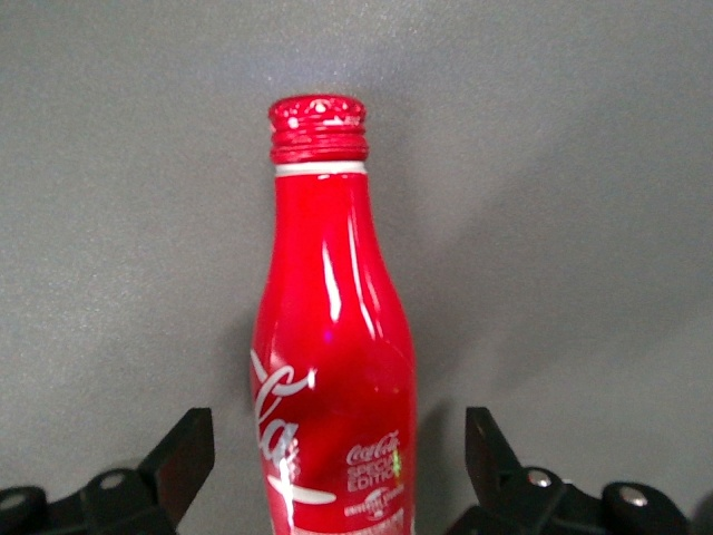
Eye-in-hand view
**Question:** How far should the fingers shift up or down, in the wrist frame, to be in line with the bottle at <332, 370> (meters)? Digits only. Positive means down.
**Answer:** -0.032

